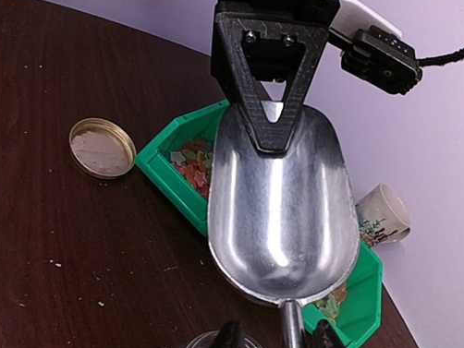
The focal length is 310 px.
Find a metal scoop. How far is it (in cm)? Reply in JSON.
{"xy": [283, 227], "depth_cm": 13.3}
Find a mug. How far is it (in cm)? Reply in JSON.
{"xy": [382, 213], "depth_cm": 48.1}
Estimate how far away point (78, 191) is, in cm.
28.0
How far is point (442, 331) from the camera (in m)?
0.539
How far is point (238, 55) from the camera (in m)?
0.153
